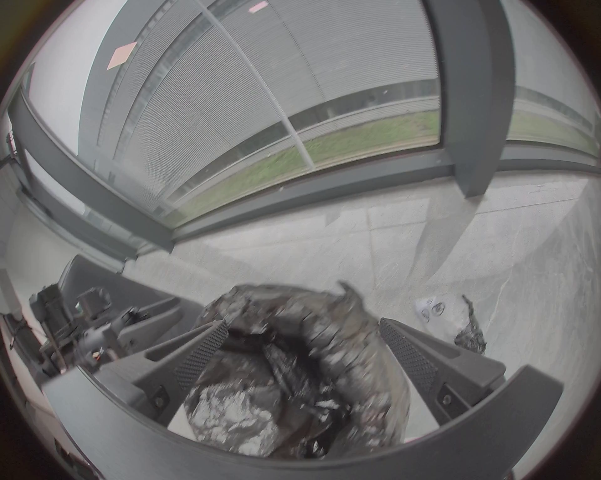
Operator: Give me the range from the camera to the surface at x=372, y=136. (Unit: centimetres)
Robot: 36.4 centimetres.
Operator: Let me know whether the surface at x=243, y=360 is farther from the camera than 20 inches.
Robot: No.
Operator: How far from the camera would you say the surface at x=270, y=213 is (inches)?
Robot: 22.5 inches.
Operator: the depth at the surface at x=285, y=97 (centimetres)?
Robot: 30.2 centimetres.
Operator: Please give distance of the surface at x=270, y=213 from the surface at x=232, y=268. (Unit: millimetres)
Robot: 236 millimetres.
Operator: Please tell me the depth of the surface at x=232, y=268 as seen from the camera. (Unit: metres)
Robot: 0.546 metres.
